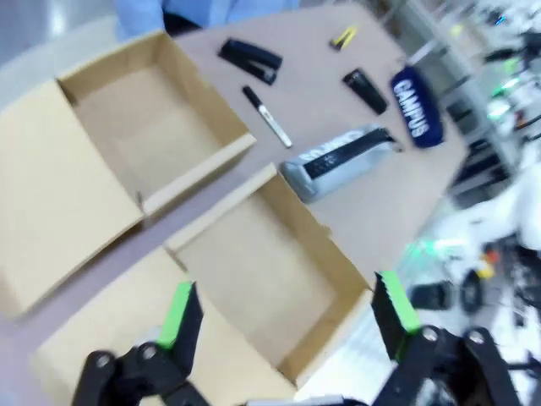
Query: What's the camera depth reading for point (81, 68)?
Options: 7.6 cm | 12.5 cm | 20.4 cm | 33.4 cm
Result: 33.4 cm
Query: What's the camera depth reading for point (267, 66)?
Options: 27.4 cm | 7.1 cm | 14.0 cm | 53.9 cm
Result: 53.9 cm
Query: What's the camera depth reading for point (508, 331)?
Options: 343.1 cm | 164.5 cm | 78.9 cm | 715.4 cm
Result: 78.9 cm
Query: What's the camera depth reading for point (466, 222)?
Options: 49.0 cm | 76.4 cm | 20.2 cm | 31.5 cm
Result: 76.4 cm
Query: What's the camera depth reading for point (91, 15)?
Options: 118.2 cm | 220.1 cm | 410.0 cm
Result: 118.2 cm
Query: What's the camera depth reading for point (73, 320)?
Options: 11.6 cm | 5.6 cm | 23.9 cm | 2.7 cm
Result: 23.9 cm
